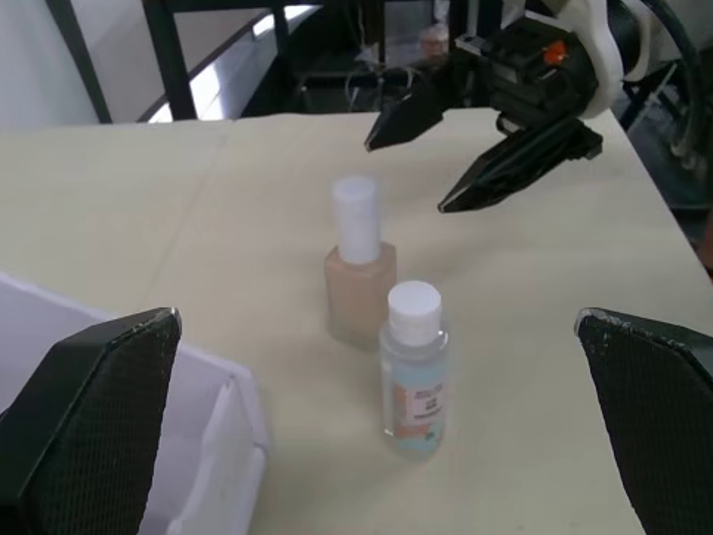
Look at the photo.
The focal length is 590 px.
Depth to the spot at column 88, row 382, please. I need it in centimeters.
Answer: Approximately 6.7 centimeters.
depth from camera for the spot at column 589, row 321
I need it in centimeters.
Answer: Approximately 9.9 centimeters.
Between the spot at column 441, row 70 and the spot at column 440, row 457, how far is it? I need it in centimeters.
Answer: Approximately 21.8 centimeters.
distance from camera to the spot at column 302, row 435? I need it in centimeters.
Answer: Approximately 32.3 centimeters.
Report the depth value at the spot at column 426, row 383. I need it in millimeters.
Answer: Approximately 276 millimeters.
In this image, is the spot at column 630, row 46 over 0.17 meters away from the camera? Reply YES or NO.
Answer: YES.
